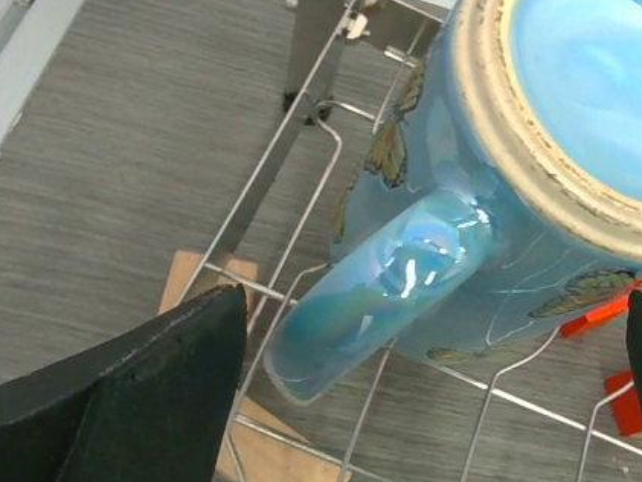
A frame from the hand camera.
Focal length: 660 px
Would you say the point at x=95, y=368 is behind the point at x=503, y=287, depth-wise, from the camera's view? True or false? -> False.
Would you say the point at x=26, y=182 is behind the glossy blue mug seen at x=561, y=159, depth-wise, from the camera's view? True or false? -> True.
Would you say the point at x=160, y=318 is behind the point at x=269, y=418, depth-wise, from the camera's view? True or false? -> False.
Would you say the point at x=534, y=182 is behind the point at x=107, y=314, depth-wise, from the camera's view? True or false? -> False.
What is the Euclidean distance between the point at x=160, y=318 and the point at x=107, y=314? -> 16 centimetres.
